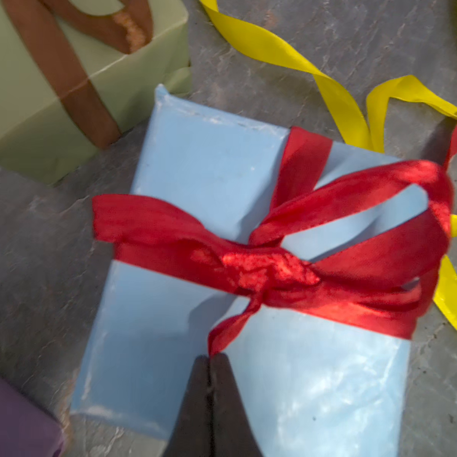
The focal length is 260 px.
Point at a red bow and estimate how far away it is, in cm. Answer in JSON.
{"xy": [347, 288], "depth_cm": 9.6}
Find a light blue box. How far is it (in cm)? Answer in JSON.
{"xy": [320, 372], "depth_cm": 9.7}
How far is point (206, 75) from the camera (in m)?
0.200
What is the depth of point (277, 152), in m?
0.107
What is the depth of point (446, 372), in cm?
17.6
